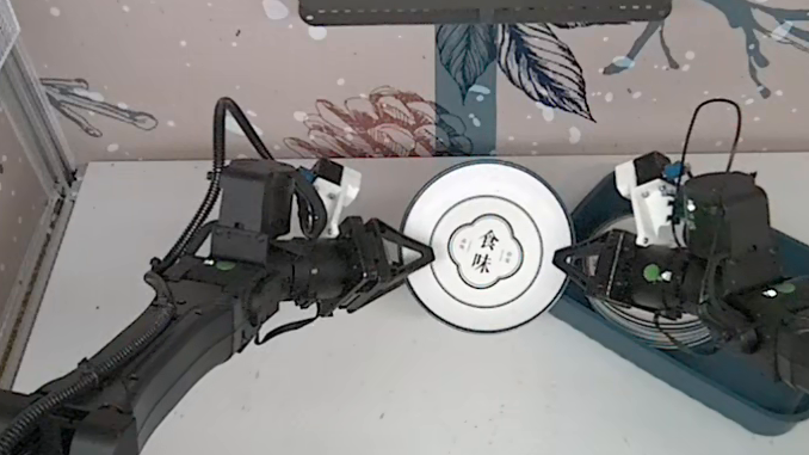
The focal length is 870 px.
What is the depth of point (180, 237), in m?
0.727
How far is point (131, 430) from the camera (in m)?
0.490
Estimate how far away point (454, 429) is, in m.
0.967
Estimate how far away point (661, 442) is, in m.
0.956
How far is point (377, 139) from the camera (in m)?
1.245
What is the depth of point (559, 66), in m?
1.166
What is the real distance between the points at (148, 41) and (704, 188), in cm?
74.3
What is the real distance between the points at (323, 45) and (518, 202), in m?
0.392
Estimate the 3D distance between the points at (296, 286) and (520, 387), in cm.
34.8
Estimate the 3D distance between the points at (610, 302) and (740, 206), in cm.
15.9
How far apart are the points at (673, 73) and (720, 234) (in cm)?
52.4
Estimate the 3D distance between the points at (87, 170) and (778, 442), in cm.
97.2
